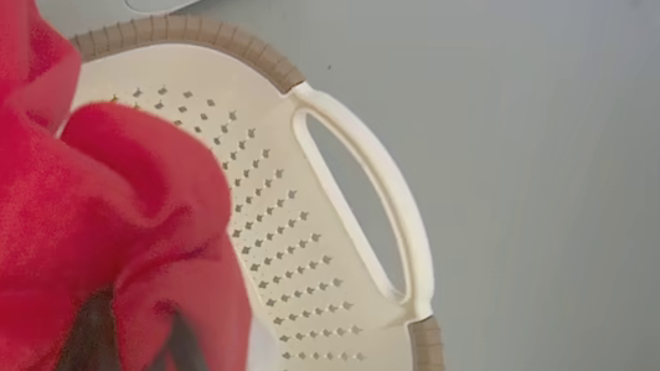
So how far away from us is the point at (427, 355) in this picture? Approx. 12.0 in.
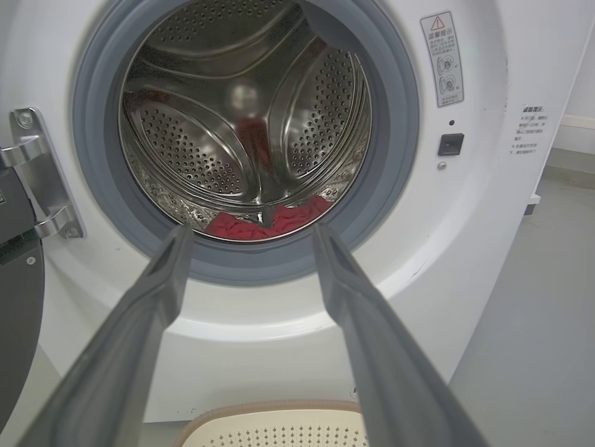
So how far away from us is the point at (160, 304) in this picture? Approx. 3.1 in.
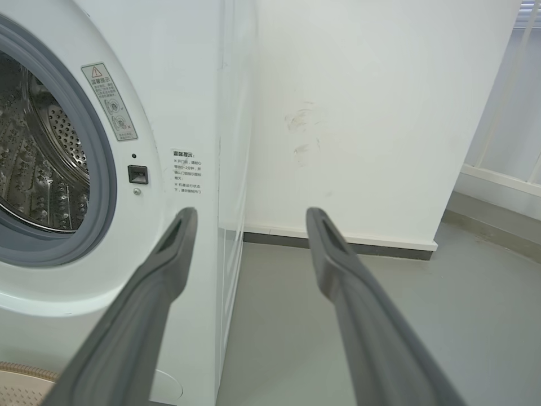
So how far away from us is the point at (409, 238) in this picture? Approx. 40.4 in.
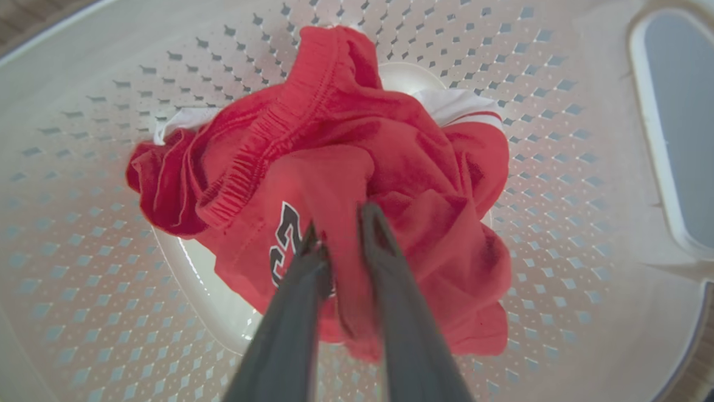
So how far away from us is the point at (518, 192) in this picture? Approx. 9.4 in.
